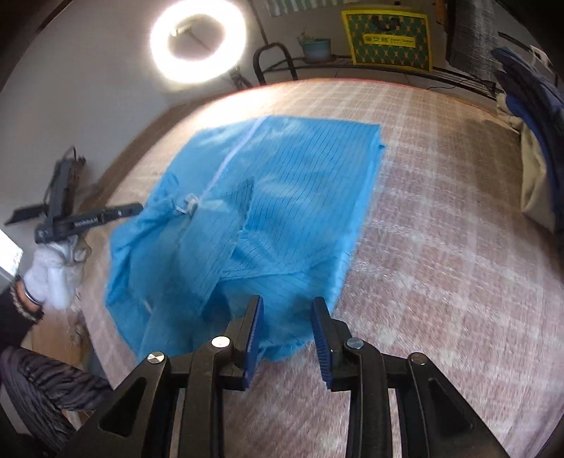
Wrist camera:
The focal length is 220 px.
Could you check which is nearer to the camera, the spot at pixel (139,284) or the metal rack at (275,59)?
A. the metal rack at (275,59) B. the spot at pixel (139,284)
B
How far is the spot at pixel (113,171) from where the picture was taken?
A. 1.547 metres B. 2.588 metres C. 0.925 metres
A
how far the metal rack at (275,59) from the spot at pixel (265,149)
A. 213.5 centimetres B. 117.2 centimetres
B
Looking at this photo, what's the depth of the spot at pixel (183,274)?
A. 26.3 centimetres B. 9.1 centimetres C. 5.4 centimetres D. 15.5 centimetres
D
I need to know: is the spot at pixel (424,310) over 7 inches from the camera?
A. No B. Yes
A
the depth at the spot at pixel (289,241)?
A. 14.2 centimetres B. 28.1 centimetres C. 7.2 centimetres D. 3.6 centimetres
A
